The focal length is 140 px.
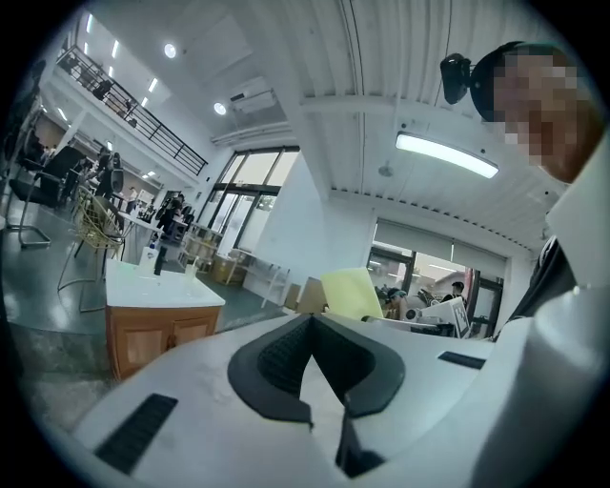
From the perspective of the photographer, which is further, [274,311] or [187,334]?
[274,311]

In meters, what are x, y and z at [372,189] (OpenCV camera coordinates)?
(1.211, -1.029, 2.500)

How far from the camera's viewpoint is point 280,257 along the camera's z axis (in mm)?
2979

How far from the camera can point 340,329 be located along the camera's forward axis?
7.8 centimetres

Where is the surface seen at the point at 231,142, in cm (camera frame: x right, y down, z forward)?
(-312.1, -410.8, 472.9)

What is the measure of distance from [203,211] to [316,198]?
4.11m

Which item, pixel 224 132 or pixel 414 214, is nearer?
pixel 414 214

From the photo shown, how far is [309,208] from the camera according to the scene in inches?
122.69

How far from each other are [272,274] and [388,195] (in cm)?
269.5

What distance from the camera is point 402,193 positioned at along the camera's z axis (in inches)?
88.43

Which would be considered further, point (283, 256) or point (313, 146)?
point (283, 256)

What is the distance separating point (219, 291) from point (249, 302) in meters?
0.53

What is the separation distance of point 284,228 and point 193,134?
5470 mm

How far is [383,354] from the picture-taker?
0.172 feet

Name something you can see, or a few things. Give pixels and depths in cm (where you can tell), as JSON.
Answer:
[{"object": "cloth", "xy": [353, 294], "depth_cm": 15.0}, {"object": "cabinet", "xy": [153, 336]}]

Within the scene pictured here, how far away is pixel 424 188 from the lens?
186.1cm

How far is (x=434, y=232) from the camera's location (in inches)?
96.33

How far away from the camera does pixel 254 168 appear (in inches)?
175.44
